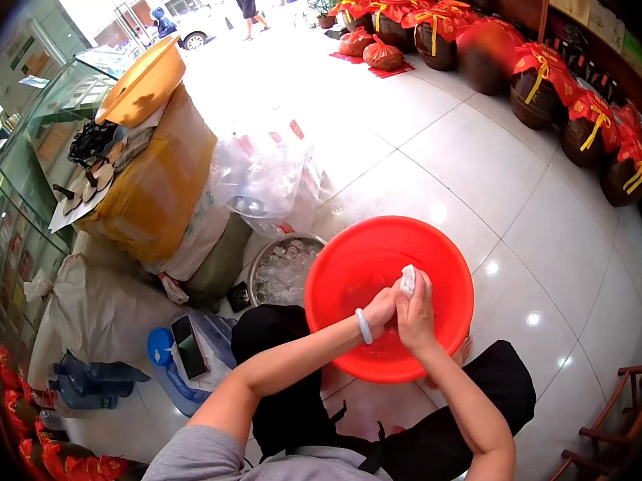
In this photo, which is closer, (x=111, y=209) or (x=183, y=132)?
(x=111, y=209)

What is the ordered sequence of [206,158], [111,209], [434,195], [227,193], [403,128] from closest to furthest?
[111,209] < [206,158] < [227,193] < [434,195] < [403,128]

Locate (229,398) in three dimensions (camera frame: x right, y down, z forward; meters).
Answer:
(-0.118, 0.206, 0.256)

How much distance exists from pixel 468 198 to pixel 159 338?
1.144 metres

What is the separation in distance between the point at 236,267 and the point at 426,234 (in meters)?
0.678

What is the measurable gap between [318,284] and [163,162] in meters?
0.480

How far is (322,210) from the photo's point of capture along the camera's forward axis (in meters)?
0.960

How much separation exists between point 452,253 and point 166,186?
2.244 ft

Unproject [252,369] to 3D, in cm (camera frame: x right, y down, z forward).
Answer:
(-9.4, 18.0, 29.9)

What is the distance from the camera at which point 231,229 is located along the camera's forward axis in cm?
84.1

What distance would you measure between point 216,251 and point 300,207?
32.8 cm

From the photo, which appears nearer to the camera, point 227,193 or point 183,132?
point 183,132

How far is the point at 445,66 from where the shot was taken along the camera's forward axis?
104.8cm

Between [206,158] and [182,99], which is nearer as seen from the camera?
[182,99]

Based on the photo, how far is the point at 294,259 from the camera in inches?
30.97

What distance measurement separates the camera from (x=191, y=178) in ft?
2.018

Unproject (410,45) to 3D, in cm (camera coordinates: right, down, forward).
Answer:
(57.2, -123.0, 111.5)

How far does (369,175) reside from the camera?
98.2 centimetres

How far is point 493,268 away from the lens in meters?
0.694

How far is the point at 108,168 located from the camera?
42.2cm

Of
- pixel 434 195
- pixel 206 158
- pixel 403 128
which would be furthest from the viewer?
pixel 403 128

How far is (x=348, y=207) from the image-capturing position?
3.157 feet

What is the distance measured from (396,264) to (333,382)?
434mm
